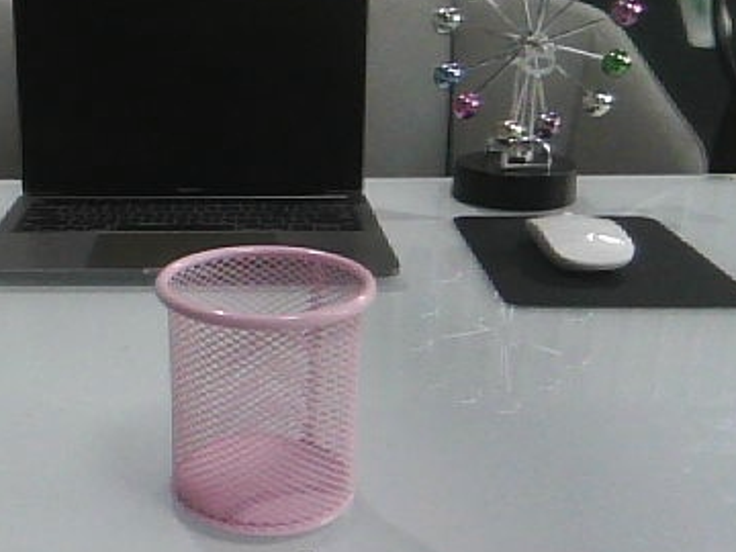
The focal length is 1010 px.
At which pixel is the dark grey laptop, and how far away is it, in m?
(170, 101), 0.871 m
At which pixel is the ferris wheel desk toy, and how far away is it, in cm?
(563, 17), 111.1 cm
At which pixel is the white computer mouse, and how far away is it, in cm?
(583, 242), 69.2 cm
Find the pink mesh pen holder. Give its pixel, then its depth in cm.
(266, 340), 37.9 cm
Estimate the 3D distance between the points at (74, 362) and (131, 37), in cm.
40.1
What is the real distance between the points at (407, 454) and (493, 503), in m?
0.05
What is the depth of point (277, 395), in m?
0.39
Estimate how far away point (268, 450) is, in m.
0.40
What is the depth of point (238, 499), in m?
0.41
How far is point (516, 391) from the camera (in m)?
0.54
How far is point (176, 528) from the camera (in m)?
0.42
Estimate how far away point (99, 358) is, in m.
0.58
